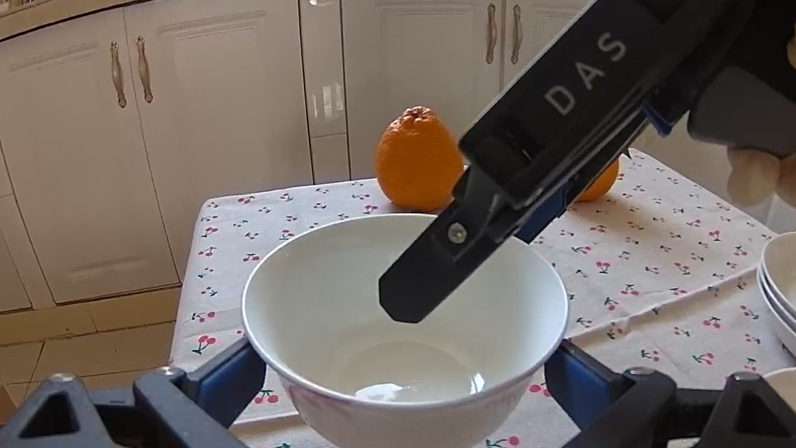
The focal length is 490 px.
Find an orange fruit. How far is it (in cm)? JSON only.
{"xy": [416, 162], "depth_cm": 41.8}
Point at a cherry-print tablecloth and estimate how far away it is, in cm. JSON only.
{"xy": [640, 260], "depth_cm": 37.5}
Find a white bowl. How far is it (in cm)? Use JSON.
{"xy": [406, 338], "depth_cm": 19.0}
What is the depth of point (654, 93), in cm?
10.2
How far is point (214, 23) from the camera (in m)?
0.868
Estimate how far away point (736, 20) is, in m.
0.086
